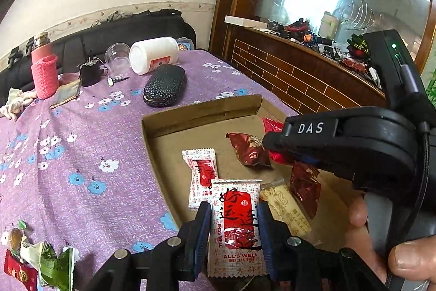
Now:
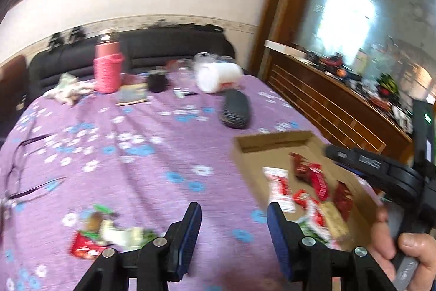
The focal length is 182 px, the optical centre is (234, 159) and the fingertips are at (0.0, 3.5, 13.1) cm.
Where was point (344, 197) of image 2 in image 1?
[307, 181]
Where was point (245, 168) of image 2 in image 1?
[156, 155]
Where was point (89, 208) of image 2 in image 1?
[15, 225]
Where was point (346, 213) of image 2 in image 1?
[312, 203]
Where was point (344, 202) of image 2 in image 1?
[308, 187]
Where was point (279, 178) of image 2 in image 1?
[203, 162]
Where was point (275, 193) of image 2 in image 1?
[196, 186]
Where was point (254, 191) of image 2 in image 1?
[161, 186]
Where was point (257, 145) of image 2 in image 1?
[178, 123]
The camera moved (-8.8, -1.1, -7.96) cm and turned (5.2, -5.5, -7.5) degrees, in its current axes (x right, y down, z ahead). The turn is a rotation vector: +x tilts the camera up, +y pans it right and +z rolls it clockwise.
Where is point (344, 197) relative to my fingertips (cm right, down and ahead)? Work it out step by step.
In image 1: (307, 181)
Lens distortion: too large to triangulate
Depth by eye ~ 26.2 cm
Right of the camera ~ 18.6 cm
Down from the camera ~ 6.6 cm
Offset = (right, down, depth) - fingertips = (18.6, 6.6, 26.2) - (0.0, 3.5, 13.1) = (18.6, 3.1, 13.1) cm
Would closing now pinch that exact spot? no
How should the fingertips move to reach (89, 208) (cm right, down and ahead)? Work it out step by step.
In image 1: (15, 225)
Lens distortion: too large to triangulate
Depth by eye ~ 18.2 cm
Right of the camera ~ -19.8 cm
Down from the camera ~ 6.8 cm
Offset = (right, down, depth) - fingertips = (-19.8, 6.8, 18.2) - (0.0, 3.5, 13.1) = (-19.8, 3.3, 5.1) cm
Would closing now pinch that exact spot? no
